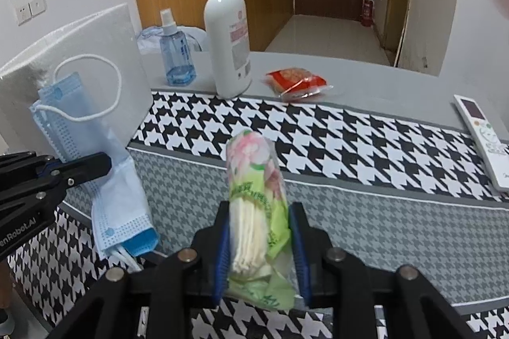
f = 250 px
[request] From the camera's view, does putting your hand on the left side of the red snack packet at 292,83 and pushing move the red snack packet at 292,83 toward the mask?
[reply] No.
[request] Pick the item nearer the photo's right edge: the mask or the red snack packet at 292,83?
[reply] The red snack packet.
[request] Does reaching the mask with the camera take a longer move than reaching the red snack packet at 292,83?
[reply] No.
